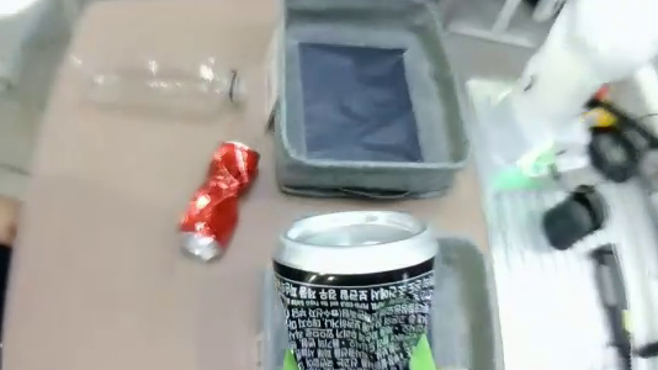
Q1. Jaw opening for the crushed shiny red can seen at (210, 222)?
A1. approximately 4.8 centimetres

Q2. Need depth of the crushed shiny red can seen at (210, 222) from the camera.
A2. approximately 45.9 centimetres

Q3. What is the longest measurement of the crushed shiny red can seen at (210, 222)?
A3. approximately 13.4 centimetres

